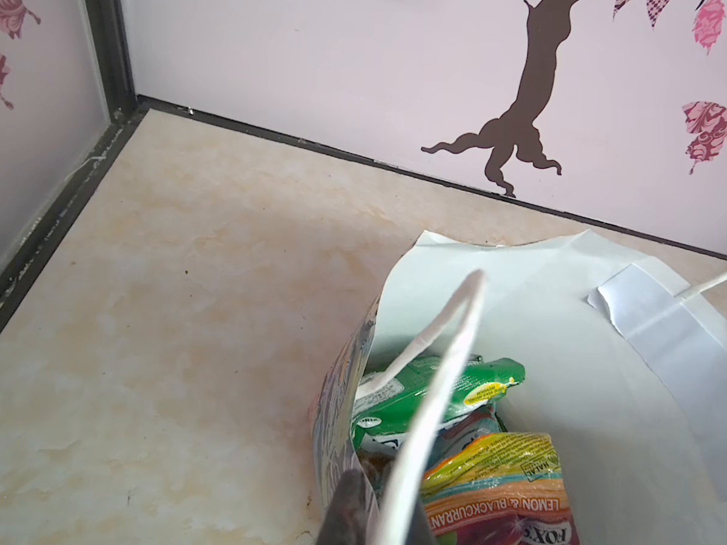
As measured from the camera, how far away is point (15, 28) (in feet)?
1.310

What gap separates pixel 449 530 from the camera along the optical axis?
20.9 cm

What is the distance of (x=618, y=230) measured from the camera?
78.3 centimetres

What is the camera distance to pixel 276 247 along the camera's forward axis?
1.643ft

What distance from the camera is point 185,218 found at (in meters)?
0.488

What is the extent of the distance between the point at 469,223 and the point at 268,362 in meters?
0.370

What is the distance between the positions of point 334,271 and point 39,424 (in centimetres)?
30.4

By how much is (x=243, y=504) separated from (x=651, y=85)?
0.734m

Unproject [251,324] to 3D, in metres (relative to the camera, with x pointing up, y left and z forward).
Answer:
(-0.050, 0.118, 0.433)

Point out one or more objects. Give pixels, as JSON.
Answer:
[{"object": "green pouch", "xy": [470, 381]}, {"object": "white cord handle", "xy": [412, 450]}]

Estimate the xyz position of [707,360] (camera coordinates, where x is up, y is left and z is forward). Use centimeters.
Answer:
(-4.5, -19.1, 22.2)

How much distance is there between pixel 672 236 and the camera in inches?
31.22

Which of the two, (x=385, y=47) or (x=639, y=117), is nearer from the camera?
(x=385, y=47)

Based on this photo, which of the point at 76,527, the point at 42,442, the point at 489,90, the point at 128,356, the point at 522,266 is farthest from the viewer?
the point at 489,90

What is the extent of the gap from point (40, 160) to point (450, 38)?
1.744ft

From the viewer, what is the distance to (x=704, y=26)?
53.2cm

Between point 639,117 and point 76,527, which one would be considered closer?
point 76,527

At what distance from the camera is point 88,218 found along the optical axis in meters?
0.453
